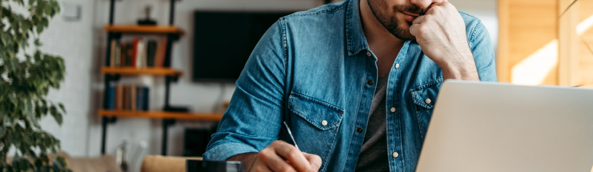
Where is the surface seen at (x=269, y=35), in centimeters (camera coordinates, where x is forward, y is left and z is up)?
(130, 6, 11)

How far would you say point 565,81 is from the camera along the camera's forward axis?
151 inches

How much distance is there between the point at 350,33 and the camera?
133 centimetres

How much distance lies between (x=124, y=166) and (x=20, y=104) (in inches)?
90.0

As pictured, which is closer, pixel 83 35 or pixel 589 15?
pixel 589 15

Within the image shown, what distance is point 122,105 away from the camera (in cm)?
528

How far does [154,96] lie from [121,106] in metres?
0.32

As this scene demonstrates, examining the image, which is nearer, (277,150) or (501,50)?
(277,150)

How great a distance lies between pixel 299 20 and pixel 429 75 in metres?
0.31

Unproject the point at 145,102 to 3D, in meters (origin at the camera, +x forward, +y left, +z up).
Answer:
(5.25, 1.29, -0.14)

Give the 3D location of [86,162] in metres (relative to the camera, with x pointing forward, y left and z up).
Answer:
(4.05, 1.38, -0.51)

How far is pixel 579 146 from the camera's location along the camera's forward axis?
737 millimetres

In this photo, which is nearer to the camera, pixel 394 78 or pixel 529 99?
pixel 529 99

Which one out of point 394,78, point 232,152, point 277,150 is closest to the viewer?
point 277,150

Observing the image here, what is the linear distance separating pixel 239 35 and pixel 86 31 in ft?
4.34

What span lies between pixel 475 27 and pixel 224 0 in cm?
431

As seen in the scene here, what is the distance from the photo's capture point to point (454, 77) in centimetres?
109

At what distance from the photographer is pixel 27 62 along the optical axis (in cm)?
315

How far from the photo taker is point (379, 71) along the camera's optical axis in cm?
133

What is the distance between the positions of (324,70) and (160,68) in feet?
13.5

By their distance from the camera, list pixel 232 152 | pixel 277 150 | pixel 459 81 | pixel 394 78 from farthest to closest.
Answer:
1. pixel 394 78
2. pixel 232 152
3. pixel 277 150
4. pixel 459 81

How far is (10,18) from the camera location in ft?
10.3

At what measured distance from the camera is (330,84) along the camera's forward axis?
127cm
